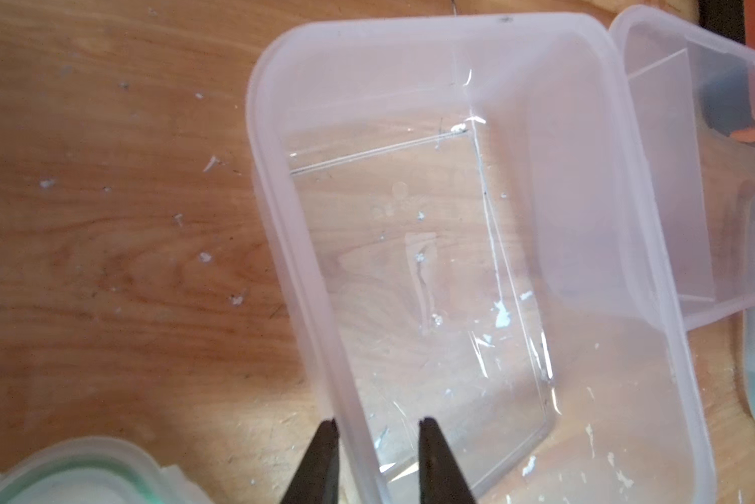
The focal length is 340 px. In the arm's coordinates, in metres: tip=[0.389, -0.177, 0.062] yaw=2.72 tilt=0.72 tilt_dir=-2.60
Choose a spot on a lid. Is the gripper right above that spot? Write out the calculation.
Lid: at (89, 497)
Spot straight below the gripper: (326, 392)
Gap right in the image ~ -0.073 m
Gap up in the image ~ -0.020 m
Image right, in the arm's axes = (cos(yaw), sin(yaw)) = (cos(2.72), sin(2.72)) = (-0.912, 0.409)
Image up, in the arm's axes = (-sin(yaw), cos(yaw)) = (-0.409, -0.912)
Move = gap right * image right + gap up * image up = -0.073 * (-0.912, 0.409) + (-0.020) * (-0.409, -0.912) = (0.075, -0.012) m
Target = tip + move = (0.389, -0.177) + (0.075, -0.012) = (0.464, -0.189) m
Distance to move = sqrt(0.075**2 + (-0.012)**2) = 0.076 m
Lined up (within 0.02 m)? 0.076 >= 0.02, so no
